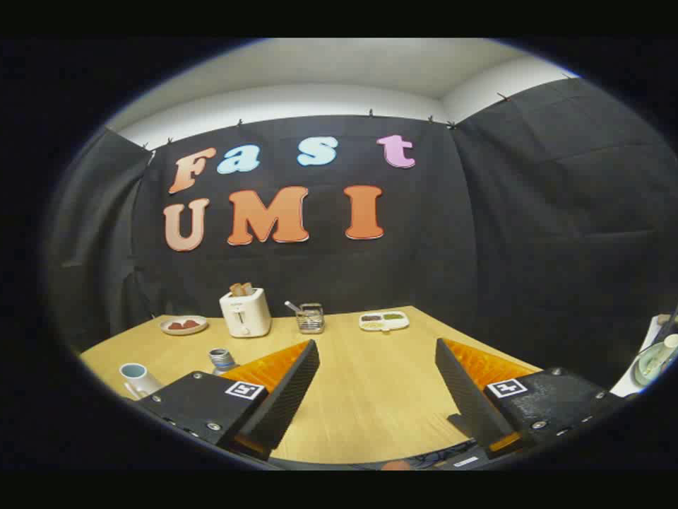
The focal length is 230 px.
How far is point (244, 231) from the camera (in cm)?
85.6
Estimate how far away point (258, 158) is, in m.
0.866
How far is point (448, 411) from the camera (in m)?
0.268
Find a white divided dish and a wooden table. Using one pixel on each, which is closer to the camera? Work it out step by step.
White divided dish: at (385, 321), depth ≈ 72.8 cm
Wooden table: at (364, 396), depth ≈ 33.9 cm
Comparison: 33.9 < 72.8
Answer: wooden table
